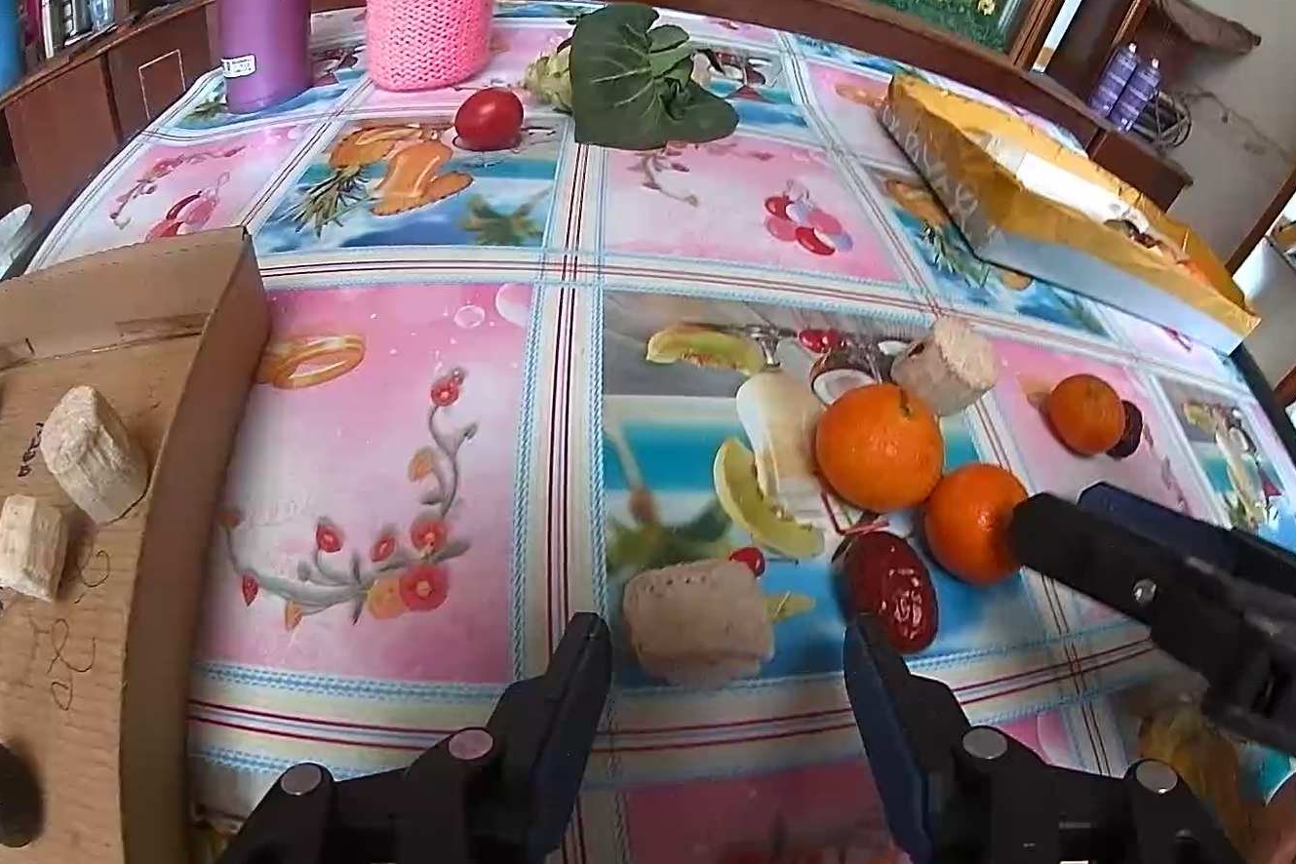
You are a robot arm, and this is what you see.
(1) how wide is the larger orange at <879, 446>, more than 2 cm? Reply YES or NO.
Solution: YES
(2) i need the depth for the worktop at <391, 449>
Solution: about 14.0 cm
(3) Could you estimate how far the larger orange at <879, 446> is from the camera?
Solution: about 14.9 cm
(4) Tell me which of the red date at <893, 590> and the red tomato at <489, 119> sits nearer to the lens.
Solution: the red date
